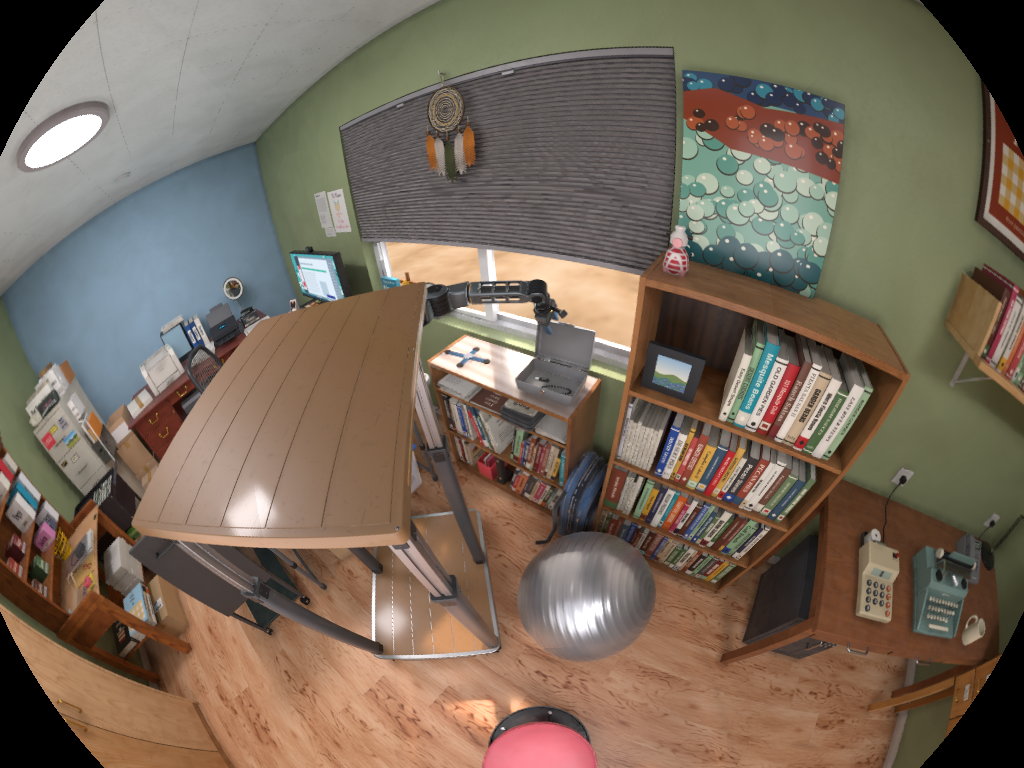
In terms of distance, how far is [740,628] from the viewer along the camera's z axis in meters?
1.065

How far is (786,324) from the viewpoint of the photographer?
57.4 centimetres

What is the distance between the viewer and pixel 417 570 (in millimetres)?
473

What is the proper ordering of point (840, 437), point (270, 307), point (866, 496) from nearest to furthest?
point (840, 437) < point (866, 496) < point (270, 307)

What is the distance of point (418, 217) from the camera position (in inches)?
58.35

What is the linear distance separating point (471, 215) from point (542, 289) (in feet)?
1.714

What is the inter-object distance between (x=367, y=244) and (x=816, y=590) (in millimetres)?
2831

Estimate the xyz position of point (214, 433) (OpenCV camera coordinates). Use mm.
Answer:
(-571, 95, 466)

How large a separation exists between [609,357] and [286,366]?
47.20 inches

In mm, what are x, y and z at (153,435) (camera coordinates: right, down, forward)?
(-2904, 417, 1596)

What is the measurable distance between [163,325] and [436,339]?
2.868 metres

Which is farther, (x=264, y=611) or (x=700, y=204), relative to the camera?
(x=264, y=611)

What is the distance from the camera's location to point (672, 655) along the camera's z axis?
3.464 feet

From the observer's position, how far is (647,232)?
0.951 metres

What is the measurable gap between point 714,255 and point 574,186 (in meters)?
0.516

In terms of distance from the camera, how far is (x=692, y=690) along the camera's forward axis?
894mm

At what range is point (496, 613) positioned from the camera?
1.257 m

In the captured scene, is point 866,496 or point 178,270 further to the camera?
point 178,270

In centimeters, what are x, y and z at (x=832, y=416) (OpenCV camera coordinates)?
(83.1, 8.4, 59.2)

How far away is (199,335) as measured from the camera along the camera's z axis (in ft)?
6.838

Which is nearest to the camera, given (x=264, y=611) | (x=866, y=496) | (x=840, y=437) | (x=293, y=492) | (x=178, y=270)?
(x=293, y=492)

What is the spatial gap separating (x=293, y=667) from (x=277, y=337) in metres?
1.645

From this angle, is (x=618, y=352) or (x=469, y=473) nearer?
(x=618, y=352)
